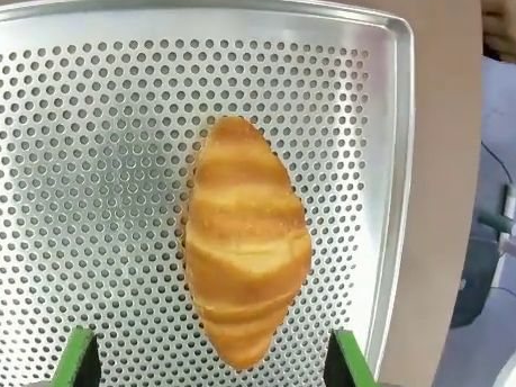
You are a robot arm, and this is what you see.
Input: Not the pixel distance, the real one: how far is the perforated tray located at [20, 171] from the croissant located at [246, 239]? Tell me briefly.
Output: It's about 12.6 cm.
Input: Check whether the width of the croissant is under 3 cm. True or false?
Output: False
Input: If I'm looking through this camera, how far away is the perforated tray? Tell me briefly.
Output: Close to 20.4 cm.
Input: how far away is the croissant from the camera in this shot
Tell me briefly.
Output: 19.3 cm from the camera.
